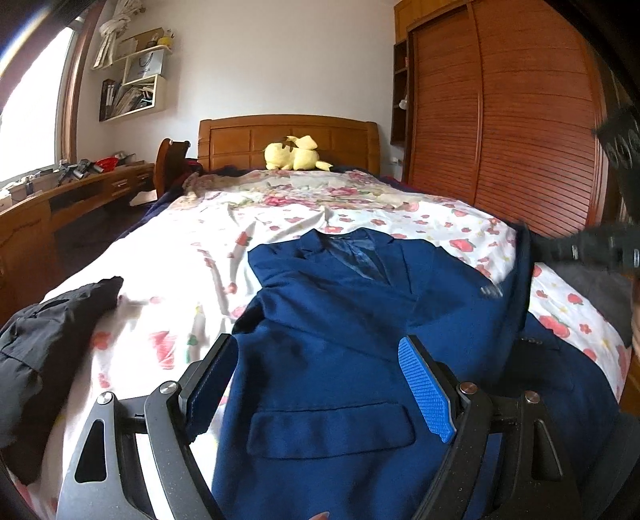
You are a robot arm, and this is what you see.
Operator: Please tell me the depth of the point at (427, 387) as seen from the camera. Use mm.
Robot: About 82 mm
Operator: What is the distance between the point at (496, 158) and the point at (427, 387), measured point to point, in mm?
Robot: About 1214 mm
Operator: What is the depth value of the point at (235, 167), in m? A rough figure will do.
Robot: About 1.74 m
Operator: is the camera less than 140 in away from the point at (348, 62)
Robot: Yep
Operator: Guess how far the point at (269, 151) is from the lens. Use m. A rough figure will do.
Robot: About 1.66 m
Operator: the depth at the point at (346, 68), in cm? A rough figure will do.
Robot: About 148 cm
